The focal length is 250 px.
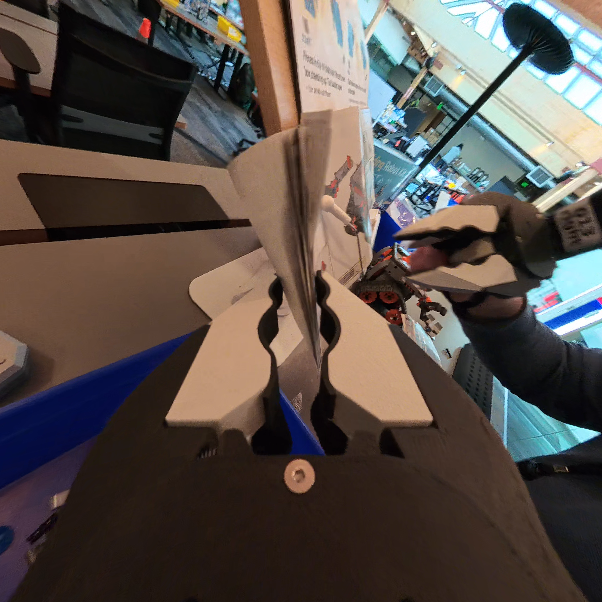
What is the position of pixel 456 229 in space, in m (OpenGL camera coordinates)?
(0.128, 0.059, -0.208)

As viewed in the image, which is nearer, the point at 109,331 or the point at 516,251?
the point at 516,251

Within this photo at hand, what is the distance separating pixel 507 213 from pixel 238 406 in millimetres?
281

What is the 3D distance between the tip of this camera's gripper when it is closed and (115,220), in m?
0.327

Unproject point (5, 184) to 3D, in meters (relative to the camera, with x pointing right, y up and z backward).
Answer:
(-0.341, 0.134, -0.291)

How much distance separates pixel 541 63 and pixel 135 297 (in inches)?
78.58

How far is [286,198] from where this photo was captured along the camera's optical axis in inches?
3.71

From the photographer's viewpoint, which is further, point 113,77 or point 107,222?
point 113,77

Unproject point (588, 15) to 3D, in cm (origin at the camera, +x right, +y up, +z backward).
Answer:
(297.7, 295.7, -261.9)

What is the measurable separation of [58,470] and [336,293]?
9.65 inches

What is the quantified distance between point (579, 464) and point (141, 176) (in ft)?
2.468

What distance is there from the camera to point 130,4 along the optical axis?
13.964ft

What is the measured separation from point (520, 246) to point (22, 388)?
0.431m

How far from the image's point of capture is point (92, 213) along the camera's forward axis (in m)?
0.328

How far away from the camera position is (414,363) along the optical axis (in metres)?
0.078

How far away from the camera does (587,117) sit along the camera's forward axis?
14.822 ft

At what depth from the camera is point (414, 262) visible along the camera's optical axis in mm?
296

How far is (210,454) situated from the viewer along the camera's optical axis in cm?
6.1

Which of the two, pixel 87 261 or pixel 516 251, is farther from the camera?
pixel 87 261

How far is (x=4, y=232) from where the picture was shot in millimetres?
263

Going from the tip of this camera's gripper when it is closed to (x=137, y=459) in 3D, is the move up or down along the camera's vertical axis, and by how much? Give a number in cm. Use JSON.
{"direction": "down", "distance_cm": 5.0}

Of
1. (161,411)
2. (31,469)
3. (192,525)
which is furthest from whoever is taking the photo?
(31,469)

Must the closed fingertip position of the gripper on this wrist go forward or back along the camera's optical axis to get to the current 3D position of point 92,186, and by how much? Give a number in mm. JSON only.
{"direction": "forward", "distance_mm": 202}

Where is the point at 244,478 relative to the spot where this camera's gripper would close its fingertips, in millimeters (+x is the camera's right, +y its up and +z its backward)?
(-11, -50, 103)

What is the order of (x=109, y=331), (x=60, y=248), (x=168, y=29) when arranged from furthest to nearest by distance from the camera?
(x=168, y=29) > (x=60, y=248) > (x=109, y=331)

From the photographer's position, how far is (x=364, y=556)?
4.0 cm

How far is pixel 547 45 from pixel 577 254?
5.334ft
